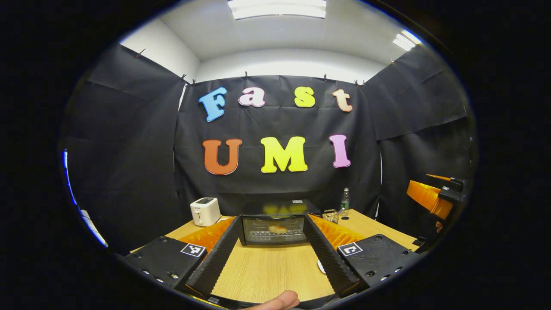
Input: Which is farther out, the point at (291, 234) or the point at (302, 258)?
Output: The point at (291, 234)
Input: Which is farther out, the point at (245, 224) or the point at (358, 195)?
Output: The point at (358, 195)
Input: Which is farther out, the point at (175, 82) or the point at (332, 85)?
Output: The point at (332, 85)
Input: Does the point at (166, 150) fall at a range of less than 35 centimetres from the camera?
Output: No
